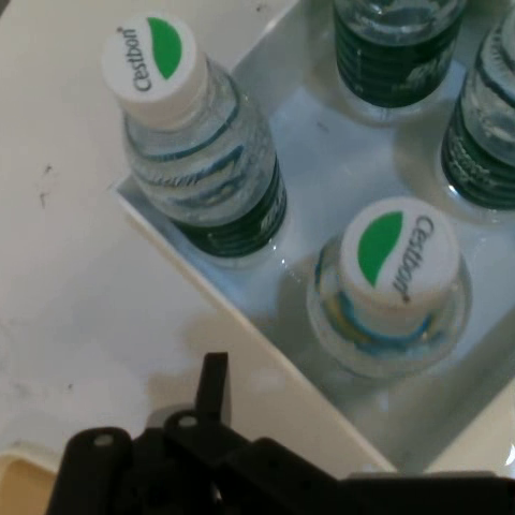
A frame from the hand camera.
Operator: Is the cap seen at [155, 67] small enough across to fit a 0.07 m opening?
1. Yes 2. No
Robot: 1. Yes
